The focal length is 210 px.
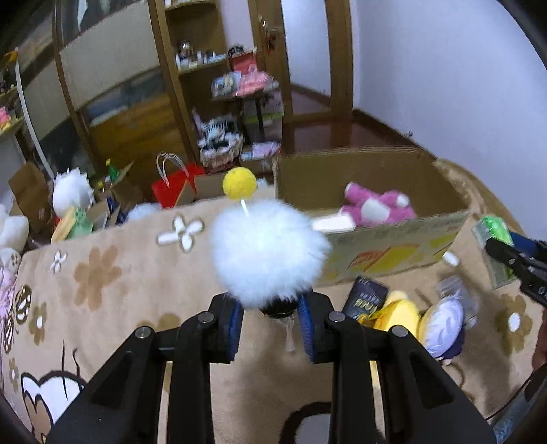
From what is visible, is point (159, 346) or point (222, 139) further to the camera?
point (222, 139)

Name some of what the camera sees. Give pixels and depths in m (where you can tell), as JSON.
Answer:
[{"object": "purple-and-white plush", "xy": [441, 324]}, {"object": "white fluffy pom-pom toy", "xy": [270, 249], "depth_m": 0.085}, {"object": "box", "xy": [393, 243], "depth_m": 0.196}, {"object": "yellow ball", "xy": [239, 183], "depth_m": 0.088}, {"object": "black tissue pack", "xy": [364, 297], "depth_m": 0.217}, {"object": "pink plush", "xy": [376, 205], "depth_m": 0.275}]

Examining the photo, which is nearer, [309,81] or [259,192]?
[259,192]

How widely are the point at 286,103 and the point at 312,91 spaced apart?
30.3 centimetres

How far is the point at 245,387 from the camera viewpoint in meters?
0.178

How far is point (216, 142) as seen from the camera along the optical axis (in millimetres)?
1124

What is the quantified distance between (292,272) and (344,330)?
3.2cm

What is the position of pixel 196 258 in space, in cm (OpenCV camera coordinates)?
(-11.7, 5.6, 31.6)

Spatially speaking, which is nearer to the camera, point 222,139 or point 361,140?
point 222,139

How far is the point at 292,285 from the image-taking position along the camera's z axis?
0.085 meters

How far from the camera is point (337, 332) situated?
0.068 m

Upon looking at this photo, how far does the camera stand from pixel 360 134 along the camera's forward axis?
162.1 centimetres

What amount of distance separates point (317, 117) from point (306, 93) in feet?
0.873

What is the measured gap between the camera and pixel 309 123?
6.012ft

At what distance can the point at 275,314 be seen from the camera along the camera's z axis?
0.098 meters

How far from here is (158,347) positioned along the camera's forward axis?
6.1 centimetres

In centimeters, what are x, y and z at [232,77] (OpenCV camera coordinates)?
(-20.8, -81.3, 95.6)

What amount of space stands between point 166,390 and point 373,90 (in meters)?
2.185
